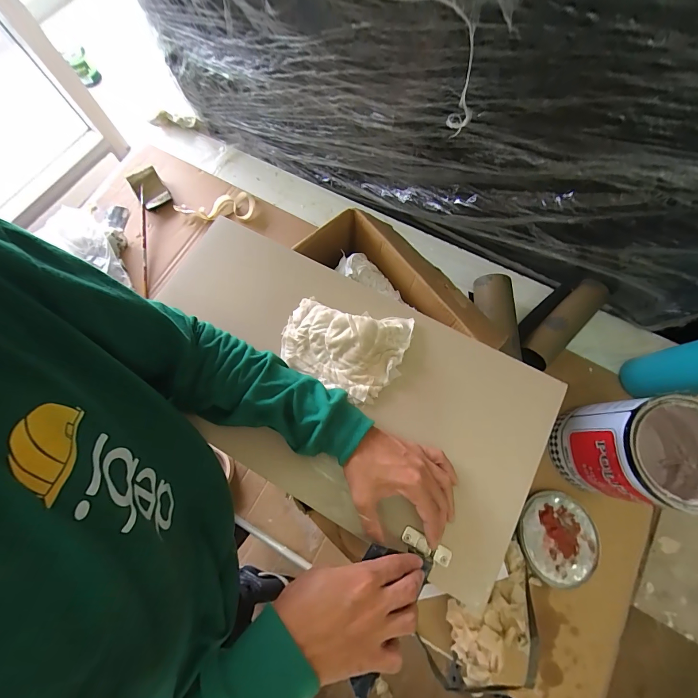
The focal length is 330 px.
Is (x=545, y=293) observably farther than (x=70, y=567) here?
Yes

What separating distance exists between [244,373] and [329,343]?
0.123 m

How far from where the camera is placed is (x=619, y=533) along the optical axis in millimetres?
677

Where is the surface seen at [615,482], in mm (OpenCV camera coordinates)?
(414, 207, 507)

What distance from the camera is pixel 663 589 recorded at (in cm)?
72.0

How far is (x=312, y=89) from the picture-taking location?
0.610 metres

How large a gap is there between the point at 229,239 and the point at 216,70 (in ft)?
1.347

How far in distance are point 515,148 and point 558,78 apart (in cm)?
10.4

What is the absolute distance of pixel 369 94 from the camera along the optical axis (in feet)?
1.848

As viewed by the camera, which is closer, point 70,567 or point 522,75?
point 70,567

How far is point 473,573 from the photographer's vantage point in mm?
389

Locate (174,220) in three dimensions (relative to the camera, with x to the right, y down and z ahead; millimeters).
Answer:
(-424, -312, 790)

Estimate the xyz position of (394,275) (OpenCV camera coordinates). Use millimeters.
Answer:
(81, -129, 575)

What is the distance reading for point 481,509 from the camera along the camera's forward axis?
40.6 centimetres

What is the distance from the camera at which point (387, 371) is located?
454 mm

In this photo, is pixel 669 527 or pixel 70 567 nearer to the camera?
pixel 70 567

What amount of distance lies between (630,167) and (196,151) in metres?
0.963

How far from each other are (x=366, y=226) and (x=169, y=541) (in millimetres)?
532

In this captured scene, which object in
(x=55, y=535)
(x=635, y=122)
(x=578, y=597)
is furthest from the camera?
(x=578, y=597)

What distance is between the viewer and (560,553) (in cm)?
58.8

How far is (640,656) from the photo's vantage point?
3.845 feet

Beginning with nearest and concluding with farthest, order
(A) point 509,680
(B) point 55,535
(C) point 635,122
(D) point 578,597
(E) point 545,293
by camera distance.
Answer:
(B) point 55,535, (C) point 635,122, (A) point 509,680, (D) point 578,597, (E) point 545,293

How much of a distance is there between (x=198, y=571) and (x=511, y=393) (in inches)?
19.24
